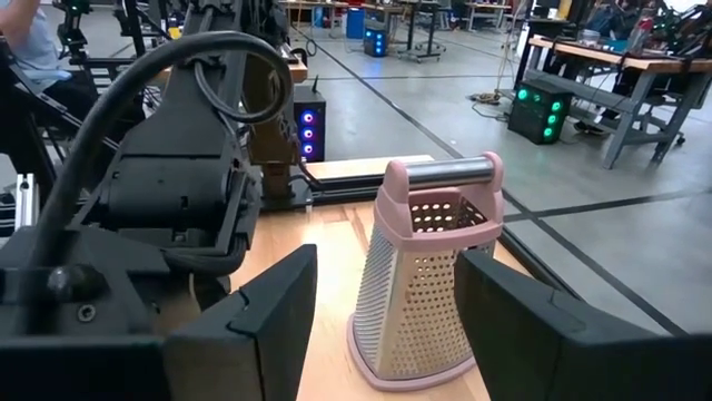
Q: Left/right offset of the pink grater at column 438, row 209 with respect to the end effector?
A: I'd say 76 mm right.
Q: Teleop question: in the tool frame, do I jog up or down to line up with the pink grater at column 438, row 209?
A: The gripper should go down.
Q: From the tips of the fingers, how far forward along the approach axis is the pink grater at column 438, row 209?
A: About 249 mm along the axis.
